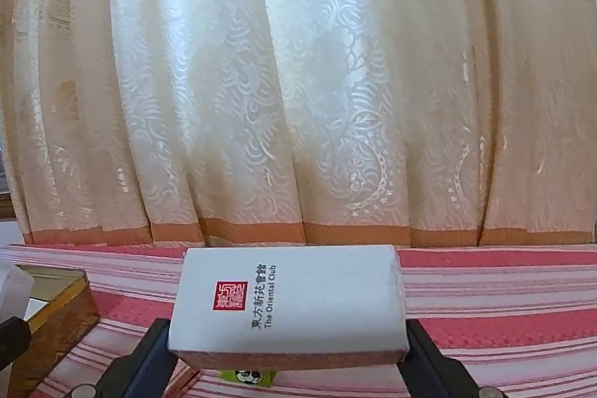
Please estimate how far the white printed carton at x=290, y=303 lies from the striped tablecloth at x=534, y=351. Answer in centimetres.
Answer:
26.2 cm
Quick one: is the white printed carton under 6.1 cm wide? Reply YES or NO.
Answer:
YES
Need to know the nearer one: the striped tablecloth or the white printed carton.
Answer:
the white printed carton
